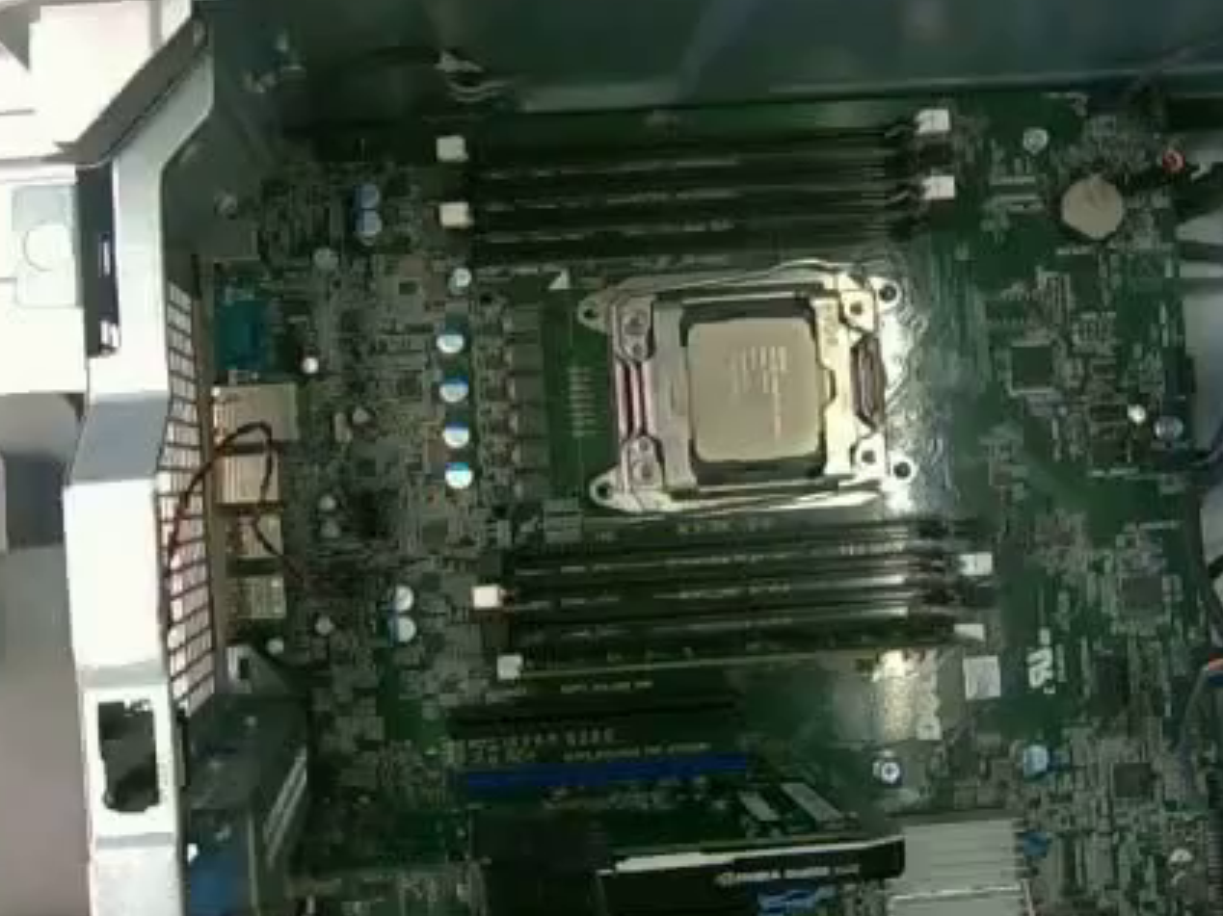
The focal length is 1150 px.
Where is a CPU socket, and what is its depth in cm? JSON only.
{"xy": [747, 371], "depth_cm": 35.3}
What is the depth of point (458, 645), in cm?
35.4
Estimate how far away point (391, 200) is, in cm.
35.9
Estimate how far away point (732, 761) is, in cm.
34.8
